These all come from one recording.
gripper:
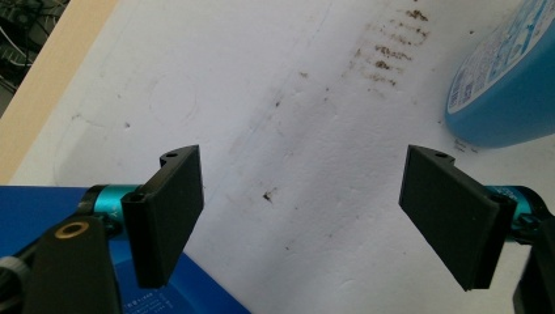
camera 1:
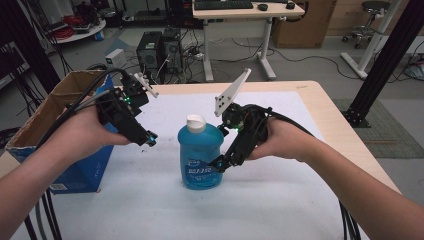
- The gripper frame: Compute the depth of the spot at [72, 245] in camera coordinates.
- approx. 61 millimeters
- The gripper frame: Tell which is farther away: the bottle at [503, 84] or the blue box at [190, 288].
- the blue box
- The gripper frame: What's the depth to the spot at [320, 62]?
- approx. 230 millimeters
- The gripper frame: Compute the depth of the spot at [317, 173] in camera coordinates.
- approx. 221 millimeters
